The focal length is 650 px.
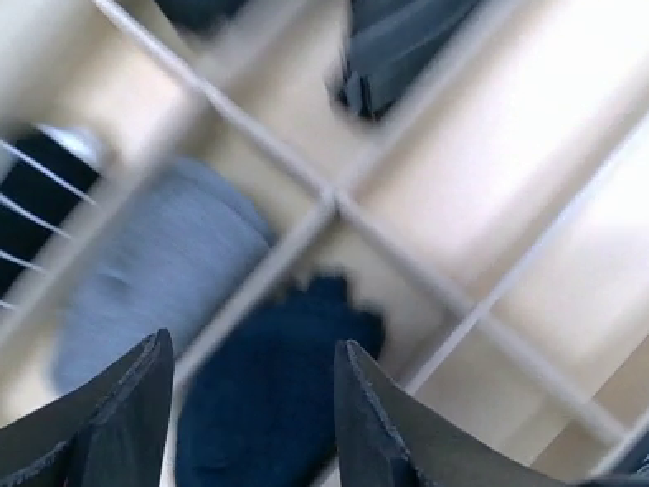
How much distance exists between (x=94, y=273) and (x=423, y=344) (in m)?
0.125

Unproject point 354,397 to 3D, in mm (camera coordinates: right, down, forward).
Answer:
(5, 27, 112)

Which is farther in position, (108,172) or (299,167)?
(108,172)

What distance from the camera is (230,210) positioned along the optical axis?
0.213m

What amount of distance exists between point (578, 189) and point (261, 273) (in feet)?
0.354

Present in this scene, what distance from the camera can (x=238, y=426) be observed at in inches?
7.92

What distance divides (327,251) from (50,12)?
13.3 centimetres

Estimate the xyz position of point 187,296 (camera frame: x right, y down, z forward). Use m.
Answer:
(-0.045, 0.017, 0.210)

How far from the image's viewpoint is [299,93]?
262 millimetres

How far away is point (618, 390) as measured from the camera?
0.230 meters

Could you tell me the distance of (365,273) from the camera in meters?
0.253

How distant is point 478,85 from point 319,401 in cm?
13.7

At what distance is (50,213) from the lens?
228 millimetres

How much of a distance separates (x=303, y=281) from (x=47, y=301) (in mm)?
95

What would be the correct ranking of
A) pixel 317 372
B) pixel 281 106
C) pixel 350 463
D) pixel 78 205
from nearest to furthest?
pixel 350 463
pixel 317 372
pixel 78 205
pixel 281 106

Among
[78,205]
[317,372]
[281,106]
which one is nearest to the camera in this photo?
[317,372]

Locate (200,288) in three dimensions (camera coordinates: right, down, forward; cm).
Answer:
(-4.1, 1.5, 21.0)

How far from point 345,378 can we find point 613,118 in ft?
0.590

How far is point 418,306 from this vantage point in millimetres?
250

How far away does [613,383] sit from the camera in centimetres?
23.6

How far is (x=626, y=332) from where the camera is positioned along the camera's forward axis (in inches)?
9.65

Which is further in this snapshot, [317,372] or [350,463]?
[317,372]

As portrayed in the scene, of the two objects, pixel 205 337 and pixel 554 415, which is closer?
pixel 205 337
